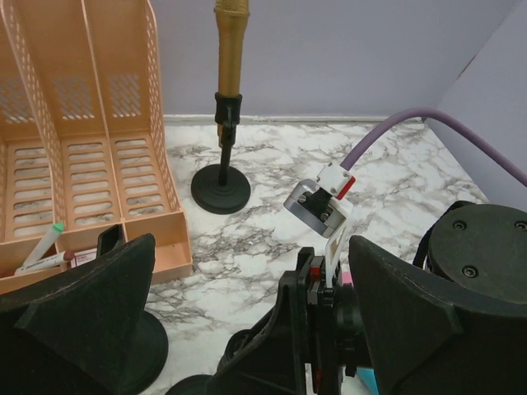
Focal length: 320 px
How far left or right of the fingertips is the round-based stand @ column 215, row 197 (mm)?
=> 85 mm left
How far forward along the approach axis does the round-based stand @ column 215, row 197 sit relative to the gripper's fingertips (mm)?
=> roughly 300 mm
